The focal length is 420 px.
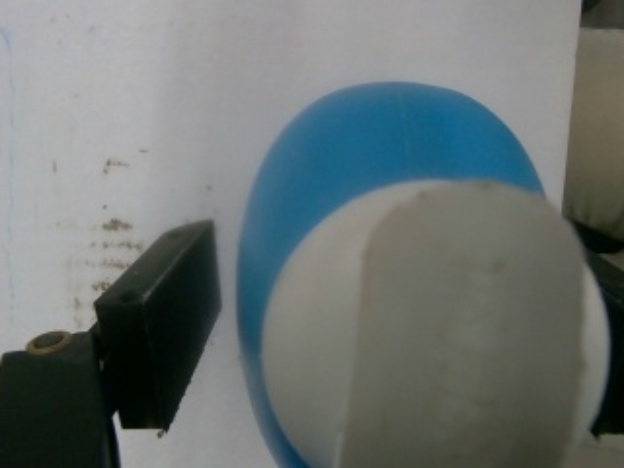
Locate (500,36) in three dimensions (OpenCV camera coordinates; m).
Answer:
(0.096, -0.101, 0.214)

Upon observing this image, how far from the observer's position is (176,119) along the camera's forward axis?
0.228 metres

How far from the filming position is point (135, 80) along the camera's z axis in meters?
0.228

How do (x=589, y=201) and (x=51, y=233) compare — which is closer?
(x=51, y=233)

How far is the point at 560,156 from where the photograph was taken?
0.216m

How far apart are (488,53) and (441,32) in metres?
0.026

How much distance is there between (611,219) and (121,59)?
1.310ft

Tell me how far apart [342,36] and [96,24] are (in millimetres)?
132

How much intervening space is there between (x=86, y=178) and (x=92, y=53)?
0.067 m

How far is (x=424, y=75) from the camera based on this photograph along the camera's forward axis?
0.218 metres

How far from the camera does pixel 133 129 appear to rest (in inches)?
9.07

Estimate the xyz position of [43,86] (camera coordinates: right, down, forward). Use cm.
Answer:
(-14.7, -8.1, 23.2)

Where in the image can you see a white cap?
(431, 330)

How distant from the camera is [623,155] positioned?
12.85 inches

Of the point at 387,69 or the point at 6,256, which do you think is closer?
the point at 387,69

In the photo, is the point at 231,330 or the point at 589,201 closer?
the point at 231,330

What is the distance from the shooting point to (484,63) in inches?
8.48

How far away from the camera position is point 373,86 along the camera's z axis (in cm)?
21.7
